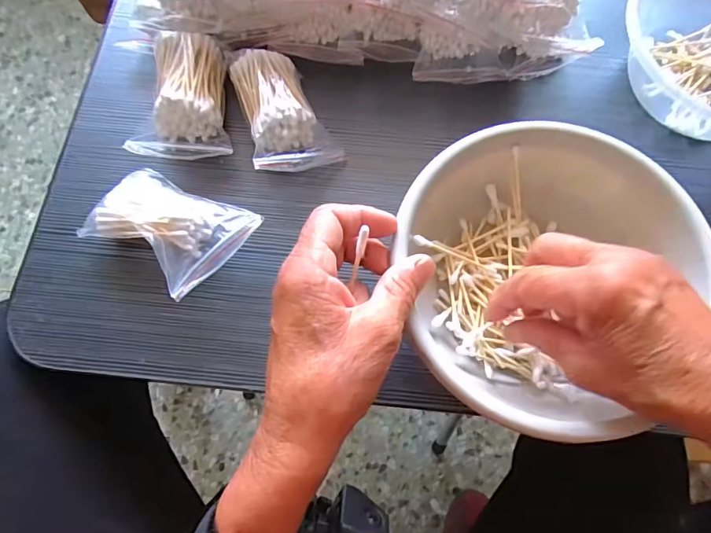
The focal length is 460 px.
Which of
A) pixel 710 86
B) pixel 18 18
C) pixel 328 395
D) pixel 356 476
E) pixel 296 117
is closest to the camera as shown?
pixel 328 395

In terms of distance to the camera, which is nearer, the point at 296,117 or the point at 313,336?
the point at 313,336

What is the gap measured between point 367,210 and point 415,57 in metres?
0.185

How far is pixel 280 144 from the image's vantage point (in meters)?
0.352

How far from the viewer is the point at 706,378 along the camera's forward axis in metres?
0.198

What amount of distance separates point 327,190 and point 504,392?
19.5 centimetres

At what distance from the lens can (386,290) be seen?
0.238m

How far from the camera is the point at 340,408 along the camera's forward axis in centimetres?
20.5

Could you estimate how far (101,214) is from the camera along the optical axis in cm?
31.8

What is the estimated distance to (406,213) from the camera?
27.8 cm

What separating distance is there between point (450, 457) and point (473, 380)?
0.527 m

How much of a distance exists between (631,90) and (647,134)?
0.039m

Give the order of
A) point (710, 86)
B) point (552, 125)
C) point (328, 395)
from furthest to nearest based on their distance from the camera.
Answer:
1. point (710, 86)
2. point (552, 125)
3. point (328, 395)

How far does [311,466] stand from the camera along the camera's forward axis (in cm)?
20.6

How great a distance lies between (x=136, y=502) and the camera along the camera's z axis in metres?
0.350

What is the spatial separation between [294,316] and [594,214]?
0.232 meters

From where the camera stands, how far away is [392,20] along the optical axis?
375 millimetres

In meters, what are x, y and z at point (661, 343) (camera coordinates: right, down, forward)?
(0.137, 0.034, 0.205)

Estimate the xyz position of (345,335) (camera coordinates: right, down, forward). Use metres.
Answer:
(-0.005, 0.032, 0.215)

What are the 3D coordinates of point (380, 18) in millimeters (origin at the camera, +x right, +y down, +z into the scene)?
(20, -204, 375)

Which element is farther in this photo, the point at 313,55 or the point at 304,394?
the point at 313,55
